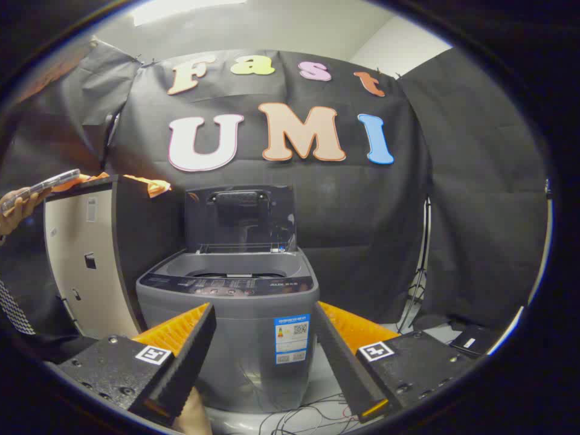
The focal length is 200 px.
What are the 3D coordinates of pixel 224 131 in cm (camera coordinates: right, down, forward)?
(-22.2, -35.4, 61.4)

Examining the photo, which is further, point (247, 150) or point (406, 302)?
point (406, 302)

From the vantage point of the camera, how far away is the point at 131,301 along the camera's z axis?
26.2 centimetres

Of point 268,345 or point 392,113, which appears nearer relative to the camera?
point 268,345

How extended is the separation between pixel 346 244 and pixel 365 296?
0.274m

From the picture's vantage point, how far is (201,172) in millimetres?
596

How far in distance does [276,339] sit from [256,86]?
935 mm

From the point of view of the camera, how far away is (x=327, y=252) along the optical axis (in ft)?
2.236

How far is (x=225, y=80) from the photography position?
24.22 inches

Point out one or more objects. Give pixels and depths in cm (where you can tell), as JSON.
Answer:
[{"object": "phone", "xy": [39, 186]}, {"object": "washer", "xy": [229, 338], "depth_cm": 23.8}, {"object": "tall cabinet", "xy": [81, 266]}, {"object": "stand leg", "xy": [417, 284], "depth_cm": 75.9}]

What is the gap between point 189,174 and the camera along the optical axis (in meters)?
0.587

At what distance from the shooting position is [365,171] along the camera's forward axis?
0.725 m

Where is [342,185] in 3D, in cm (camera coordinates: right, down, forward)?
(19.3, -13.5, 70.0)

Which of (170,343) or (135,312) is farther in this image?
(135,312)

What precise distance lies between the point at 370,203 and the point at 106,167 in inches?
41.84

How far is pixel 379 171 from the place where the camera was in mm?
741

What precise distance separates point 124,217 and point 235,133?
49.4 centimetres

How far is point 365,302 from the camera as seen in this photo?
714 mm
